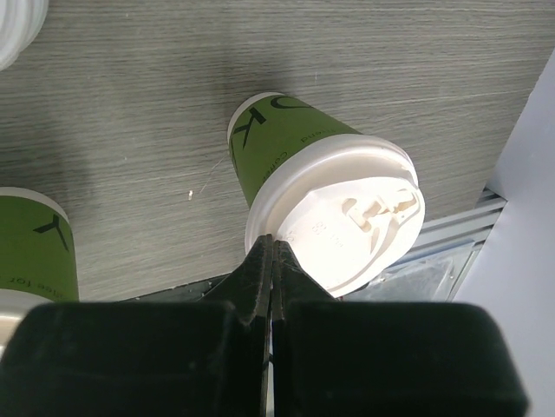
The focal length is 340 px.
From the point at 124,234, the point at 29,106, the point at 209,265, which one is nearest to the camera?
the point at 29,106

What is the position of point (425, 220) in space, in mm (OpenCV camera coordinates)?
(176, 15, 407)

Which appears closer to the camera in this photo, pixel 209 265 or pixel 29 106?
pixel 29 106

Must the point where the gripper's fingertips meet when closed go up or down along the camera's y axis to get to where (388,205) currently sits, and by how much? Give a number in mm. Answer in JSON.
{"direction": "up", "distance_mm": 19}

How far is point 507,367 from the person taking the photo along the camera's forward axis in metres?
0.031

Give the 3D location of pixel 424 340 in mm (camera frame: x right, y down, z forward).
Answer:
(14, 13, 32)

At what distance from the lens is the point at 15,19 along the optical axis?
141 millimetres

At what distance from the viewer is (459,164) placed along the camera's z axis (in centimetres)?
36.9

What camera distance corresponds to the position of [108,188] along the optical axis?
23.0 centimetres

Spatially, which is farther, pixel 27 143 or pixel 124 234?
pixel 124 234

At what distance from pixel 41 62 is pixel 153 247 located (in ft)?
0.479

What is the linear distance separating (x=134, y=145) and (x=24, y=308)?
0.118 m

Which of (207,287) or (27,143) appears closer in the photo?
(27,143)

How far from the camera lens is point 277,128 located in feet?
0.584

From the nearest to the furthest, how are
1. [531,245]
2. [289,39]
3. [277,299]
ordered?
1. [277,299]
2. [289,39]
3. [531,245]

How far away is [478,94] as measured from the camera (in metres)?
0.317

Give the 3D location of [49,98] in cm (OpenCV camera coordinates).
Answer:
(-12.7, -6.1, 18.7)

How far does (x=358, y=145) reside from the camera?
141 mm

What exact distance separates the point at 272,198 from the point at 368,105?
0.173m

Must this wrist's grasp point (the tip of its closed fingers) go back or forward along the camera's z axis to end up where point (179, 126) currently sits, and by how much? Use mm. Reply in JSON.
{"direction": "forward", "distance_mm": 75}

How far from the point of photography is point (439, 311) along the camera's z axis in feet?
0.112

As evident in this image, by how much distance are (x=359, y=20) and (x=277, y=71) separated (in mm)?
67

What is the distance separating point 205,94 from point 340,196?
12.8 centimetres

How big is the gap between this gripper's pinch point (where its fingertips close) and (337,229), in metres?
0.030

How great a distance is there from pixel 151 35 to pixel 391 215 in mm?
161

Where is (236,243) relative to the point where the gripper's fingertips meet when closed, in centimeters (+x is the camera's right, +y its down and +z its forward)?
(-3.5, 1.4, 15.6)

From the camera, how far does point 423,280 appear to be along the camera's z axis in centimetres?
48.7
